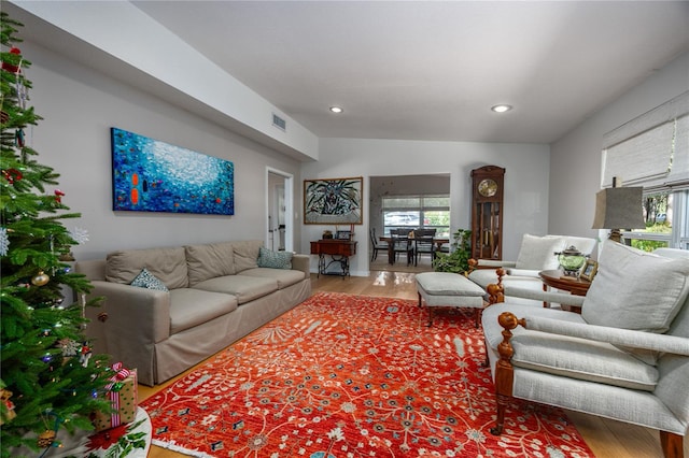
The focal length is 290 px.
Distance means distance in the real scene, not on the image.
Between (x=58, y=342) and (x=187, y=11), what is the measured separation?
7.42 ft

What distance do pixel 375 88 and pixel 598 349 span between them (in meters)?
2.89

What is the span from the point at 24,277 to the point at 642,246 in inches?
165

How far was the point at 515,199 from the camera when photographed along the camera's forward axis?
4.85 metres

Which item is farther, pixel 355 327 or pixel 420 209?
pixel 420 209

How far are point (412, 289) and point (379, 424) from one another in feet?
9.88

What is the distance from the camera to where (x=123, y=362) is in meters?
1.90

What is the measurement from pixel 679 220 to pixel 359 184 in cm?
408

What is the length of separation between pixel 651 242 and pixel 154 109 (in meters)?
4.74

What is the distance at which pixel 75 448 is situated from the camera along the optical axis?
1069 millimetres

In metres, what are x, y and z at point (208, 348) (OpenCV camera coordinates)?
(-1.05, 0.93, 2.21)

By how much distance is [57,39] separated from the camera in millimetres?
1840

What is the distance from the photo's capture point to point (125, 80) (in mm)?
2389

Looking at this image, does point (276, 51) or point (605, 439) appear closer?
point (605, 439)

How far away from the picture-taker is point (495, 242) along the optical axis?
4738 mm

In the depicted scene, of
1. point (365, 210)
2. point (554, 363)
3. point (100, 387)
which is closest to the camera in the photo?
point (100, 387)

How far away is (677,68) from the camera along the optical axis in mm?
2189

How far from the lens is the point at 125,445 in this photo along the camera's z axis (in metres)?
1.14

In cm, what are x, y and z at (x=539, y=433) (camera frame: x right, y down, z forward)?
(99, 104, 144)

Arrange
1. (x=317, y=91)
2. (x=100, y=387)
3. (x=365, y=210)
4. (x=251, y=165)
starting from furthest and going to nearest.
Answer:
(x=365, y=210) > (x=251, y=165) > (x=317, y=91) > (x=100, y=387)

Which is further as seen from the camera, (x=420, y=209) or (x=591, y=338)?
(x=420, y=209)

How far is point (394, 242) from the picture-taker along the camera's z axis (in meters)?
7.35

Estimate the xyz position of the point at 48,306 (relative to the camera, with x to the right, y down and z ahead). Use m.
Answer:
(-1.08, 0.28, 1.04)
